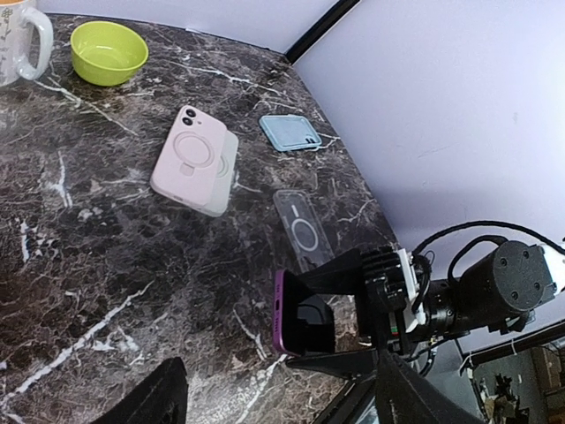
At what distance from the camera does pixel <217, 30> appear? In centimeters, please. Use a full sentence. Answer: From the lens, pixel <217, 30> is about 61.9cm away.
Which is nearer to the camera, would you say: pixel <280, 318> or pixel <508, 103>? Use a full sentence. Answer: Of pixel <280, 318> and pixel <508, 103>, nearest the camera position is pixel <280, 318>.
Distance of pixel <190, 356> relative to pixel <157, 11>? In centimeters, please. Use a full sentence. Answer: A string stretched from pixel <157, 11> to pixel <190, 356> would measure 60.7cm.
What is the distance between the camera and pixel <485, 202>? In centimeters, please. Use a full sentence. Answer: Pixel <485, 202> lies at roughly 58.6cm from the camera.
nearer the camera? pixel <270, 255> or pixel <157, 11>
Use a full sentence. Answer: Comparing pixel <270, 255> and pixel <157, 11>, the smaller distance from the camera belongs to pixel <270, 255>.
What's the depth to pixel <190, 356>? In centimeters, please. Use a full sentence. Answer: From where the picture was taken, pixel <190, 356> is about 27.2cm away.
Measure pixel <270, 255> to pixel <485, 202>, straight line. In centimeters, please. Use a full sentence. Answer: As the crow flies, pixel <270, 255> to pixel <485, 202> is 53.3cm.
